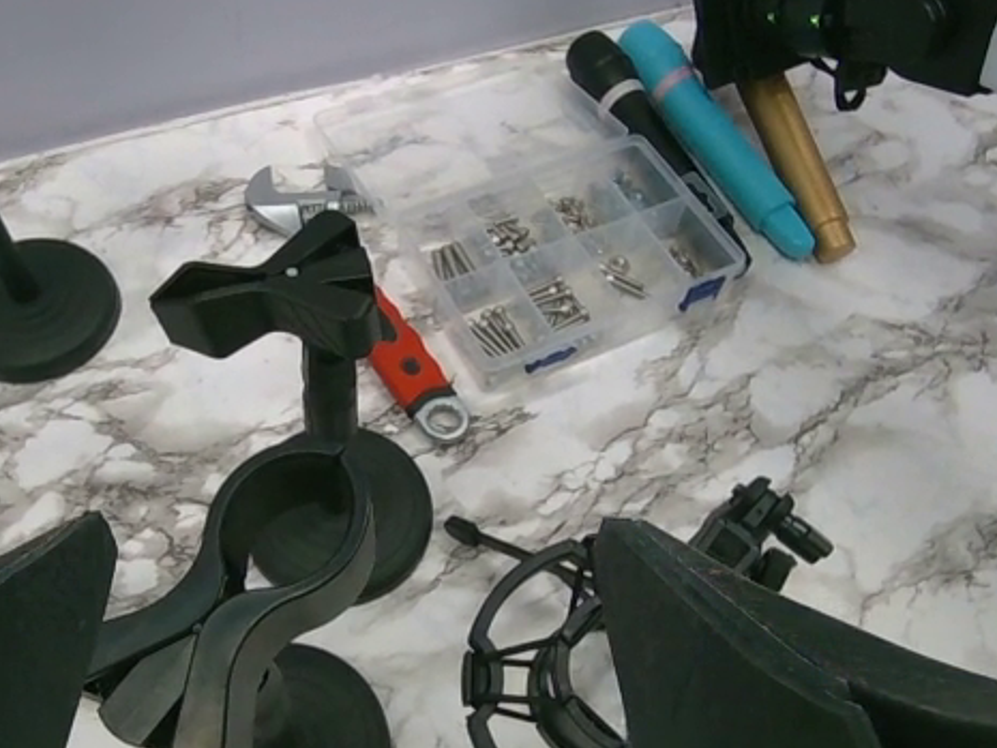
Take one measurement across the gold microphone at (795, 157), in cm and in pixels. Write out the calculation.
Physical span ≈ 14.0 cm
Endpoints: (761, 80), (840, 258)
Span in pixels = sqrt((840 - 761)^2 + (258 - 80)^2) = 195 px
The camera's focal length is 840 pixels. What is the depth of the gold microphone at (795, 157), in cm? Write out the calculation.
Distance = focal length * physical span / span in pixels = 840 * 14.0 / 195 = 60.3 cm
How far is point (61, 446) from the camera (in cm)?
50.6
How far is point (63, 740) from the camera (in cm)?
12.6
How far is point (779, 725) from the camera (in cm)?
8.2
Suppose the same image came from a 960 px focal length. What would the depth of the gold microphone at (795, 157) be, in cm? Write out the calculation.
Distance = focal length * physical span / span in pixels = 960 * 14.0 / 195 = 68.9 cm
